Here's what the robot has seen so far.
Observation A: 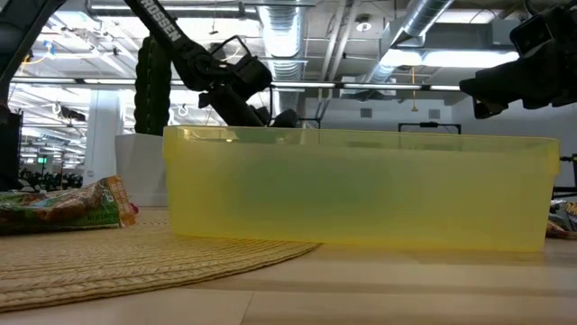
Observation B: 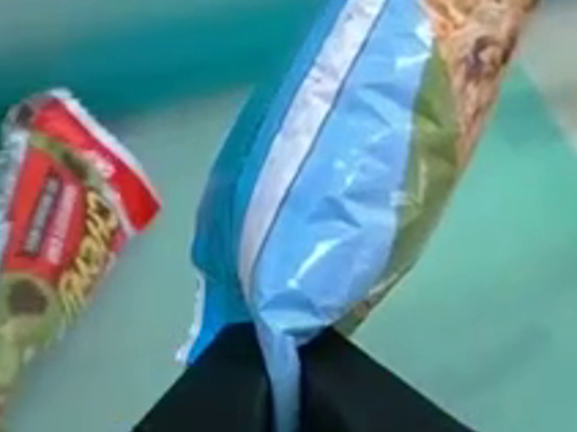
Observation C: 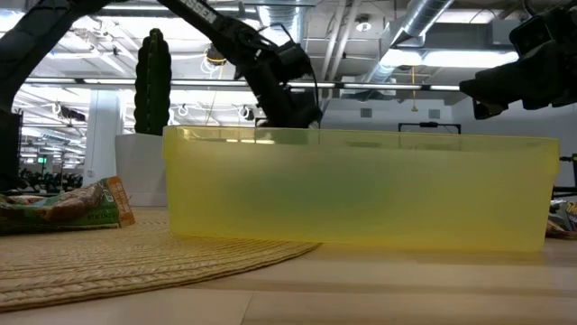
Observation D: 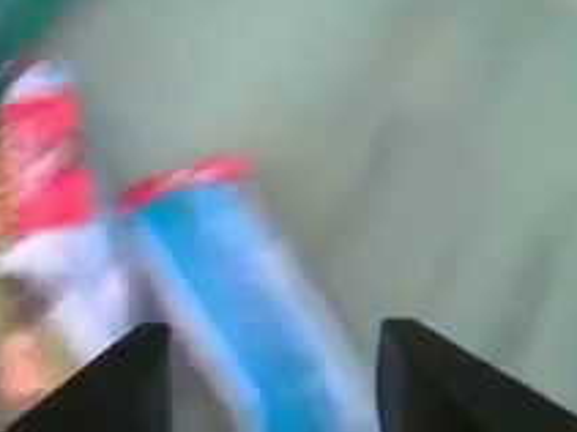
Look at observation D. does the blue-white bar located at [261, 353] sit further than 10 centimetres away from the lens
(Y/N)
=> Y
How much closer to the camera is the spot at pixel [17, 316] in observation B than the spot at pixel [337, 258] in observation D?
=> 6.2 centimetres
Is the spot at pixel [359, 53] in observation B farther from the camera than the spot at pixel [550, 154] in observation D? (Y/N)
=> N
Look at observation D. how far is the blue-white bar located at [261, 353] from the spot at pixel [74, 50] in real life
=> About 9.8 centimetres
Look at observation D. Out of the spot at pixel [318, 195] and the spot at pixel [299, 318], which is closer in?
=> The spot at pixel [299, 318]
